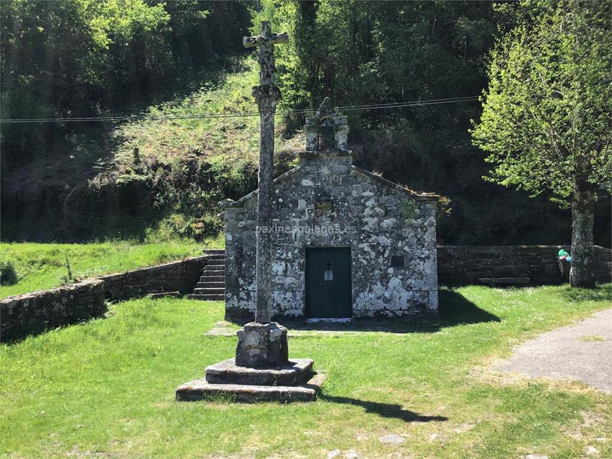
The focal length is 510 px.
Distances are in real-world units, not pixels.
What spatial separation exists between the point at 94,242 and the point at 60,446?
65.8 ft

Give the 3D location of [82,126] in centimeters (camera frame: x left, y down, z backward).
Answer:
(1504, -693, -3397)

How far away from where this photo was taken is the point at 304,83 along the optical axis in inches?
1174

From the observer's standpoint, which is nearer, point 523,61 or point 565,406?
point 565,406

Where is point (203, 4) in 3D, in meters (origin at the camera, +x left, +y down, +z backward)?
(10.38, -22.78, -51.19)

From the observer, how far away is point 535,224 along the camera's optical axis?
2367 cm

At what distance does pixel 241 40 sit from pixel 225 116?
2209cm

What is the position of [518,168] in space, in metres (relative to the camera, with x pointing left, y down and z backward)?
(-7.32, -2.11, -17.41)

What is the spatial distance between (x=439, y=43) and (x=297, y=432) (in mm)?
25469

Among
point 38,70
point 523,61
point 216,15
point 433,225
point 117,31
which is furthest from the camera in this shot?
point 216,15

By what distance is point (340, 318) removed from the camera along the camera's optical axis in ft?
47.0

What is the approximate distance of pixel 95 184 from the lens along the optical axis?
2672cm

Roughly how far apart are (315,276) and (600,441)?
961 cm

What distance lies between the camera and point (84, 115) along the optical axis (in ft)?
115

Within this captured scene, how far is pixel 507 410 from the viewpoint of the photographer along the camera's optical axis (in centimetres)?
634

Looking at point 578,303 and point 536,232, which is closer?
point 578,303

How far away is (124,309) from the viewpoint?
49.1 feet

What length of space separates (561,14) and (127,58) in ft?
105

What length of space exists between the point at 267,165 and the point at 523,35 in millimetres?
14882

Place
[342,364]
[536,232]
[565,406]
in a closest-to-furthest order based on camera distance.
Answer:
1. [565,406]
2. [342,364]
3. [536,232]

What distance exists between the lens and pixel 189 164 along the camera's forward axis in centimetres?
2859

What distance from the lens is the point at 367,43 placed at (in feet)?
97.8

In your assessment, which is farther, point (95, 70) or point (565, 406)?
point (95, 70)
